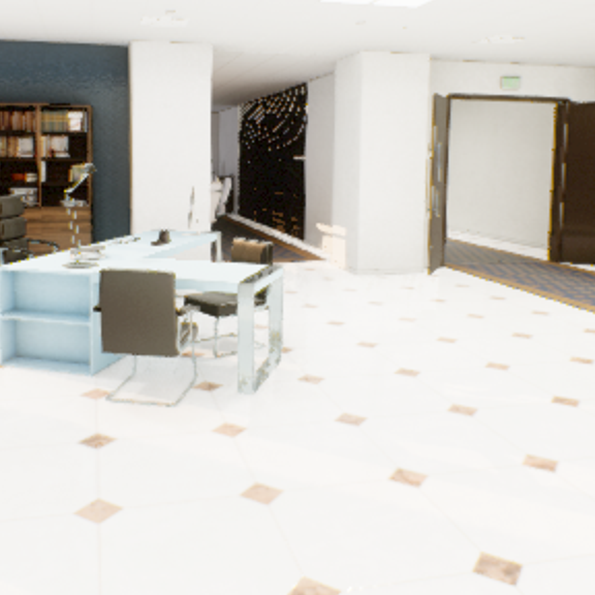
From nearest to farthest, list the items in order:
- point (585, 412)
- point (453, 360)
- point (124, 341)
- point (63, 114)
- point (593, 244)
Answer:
point (124, 341) → point (585, 412) → point (453, 360) → point (63, 114) → point (593, 244)

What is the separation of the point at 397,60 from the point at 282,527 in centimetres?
726

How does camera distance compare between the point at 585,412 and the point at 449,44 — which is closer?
the point at 585,412

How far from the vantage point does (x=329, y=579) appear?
2648 millimetres

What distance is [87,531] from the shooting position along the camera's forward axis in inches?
113

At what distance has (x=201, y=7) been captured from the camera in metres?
5.95

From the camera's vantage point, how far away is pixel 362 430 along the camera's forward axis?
13.2 ft

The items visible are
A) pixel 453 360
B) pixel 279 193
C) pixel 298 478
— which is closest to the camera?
pixel 298 478

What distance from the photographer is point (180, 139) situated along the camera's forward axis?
26.5ft

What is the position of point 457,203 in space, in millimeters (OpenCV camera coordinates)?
(3510, -2177, 14920)

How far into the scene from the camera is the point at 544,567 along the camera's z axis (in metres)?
2.81

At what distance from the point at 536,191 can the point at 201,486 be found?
420 inches

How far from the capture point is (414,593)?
260cm

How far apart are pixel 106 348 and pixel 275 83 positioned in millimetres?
9231

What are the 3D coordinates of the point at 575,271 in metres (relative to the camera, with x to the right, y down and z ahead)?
(3.90, -0.44, 9.77)

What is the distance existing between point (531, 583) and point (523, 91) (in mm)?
8617

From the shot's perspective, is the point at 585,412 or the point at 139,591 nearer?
the point at 139,591

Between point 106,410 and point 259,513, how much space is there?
1.51 m

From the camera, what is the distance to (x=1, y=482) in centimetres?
323

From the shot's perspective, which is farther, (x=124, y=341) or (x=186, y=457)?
(x=124, y=341)

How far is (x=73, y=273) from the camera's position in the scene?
464 centimetres

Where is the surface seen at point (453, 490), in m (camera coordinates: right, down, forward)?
(0.73, 0.89, 3.37)

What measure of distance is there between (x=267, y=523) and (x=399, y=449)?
3.47 ft
